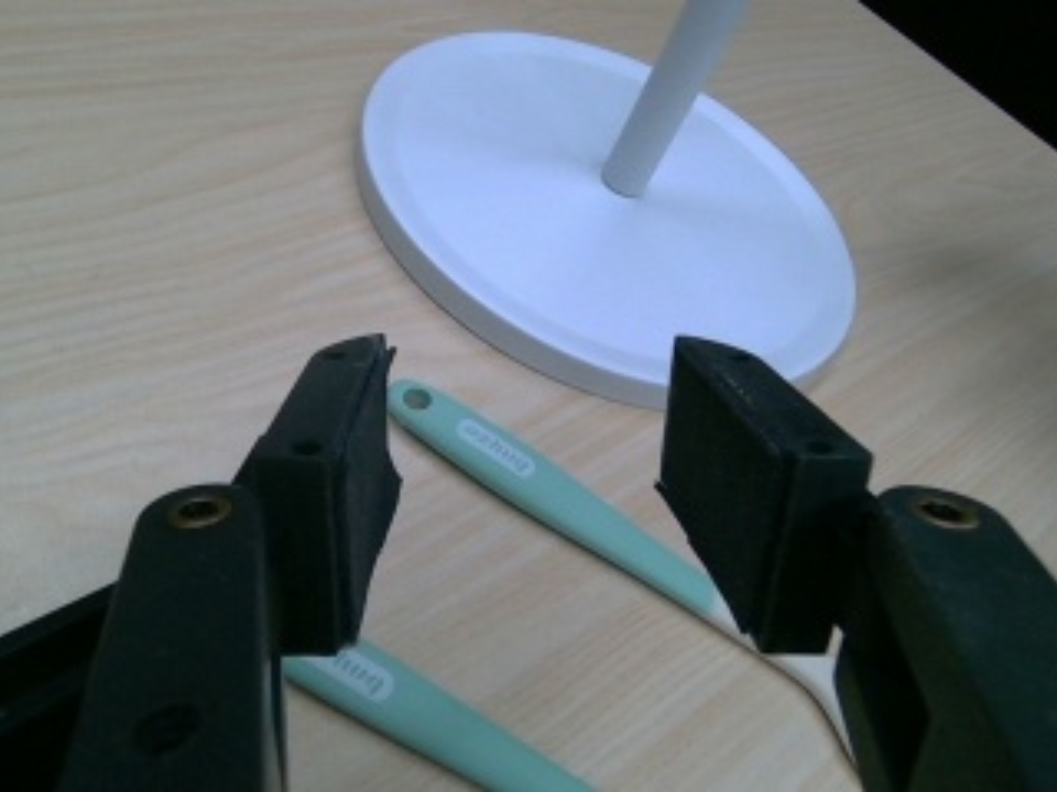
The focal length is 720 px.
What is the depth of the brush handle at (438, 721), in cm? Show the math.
Physical span ~ 1.3 cm
Opposite edges: (421, 751), (452, 697)
Span in pixels = sqrt((452 - 421)**2 + (751 - 697)**2) = 62 px
Distance from the camera = focal length * physical span / span in pixels = 720 * 1.3 / 62 = 15.1 cm
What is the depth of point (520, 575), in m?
0.186
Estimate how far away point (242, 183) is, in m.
0.244
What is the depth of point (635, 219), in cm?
27.6
